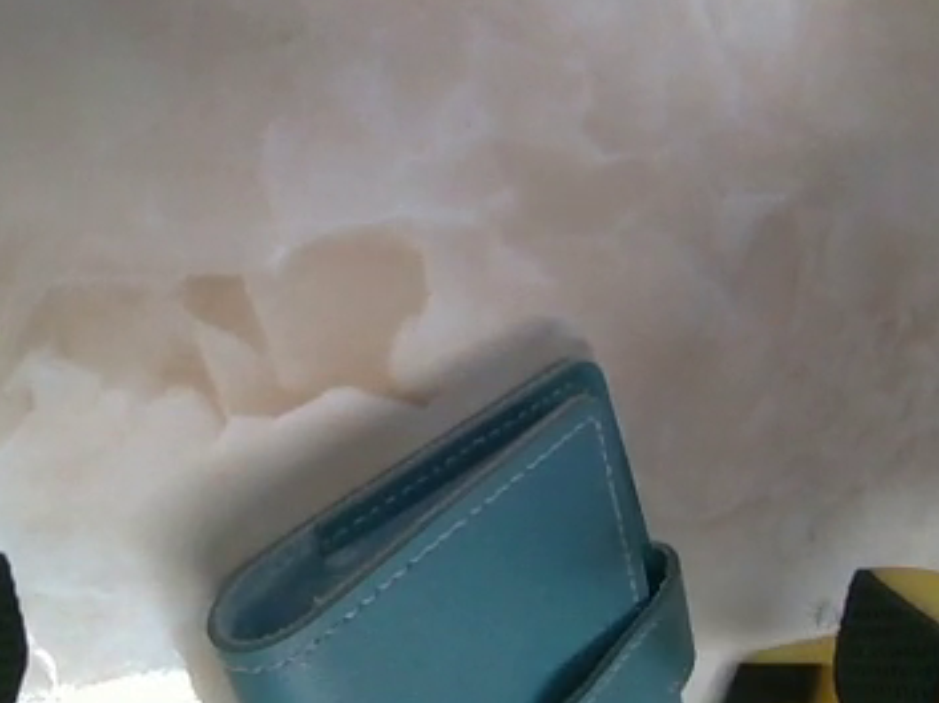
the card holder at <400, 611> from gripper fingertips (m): 0.05
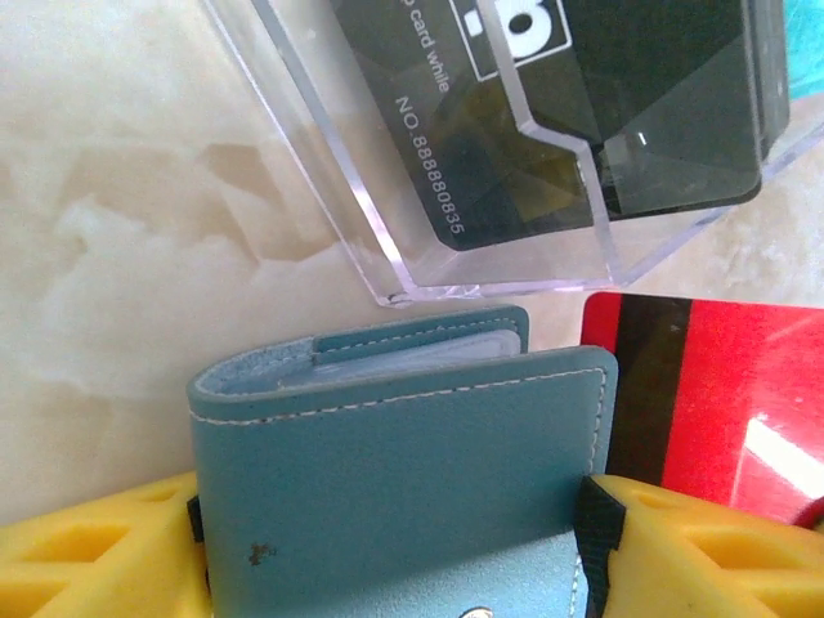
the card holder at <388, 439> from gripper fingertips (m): 0.03
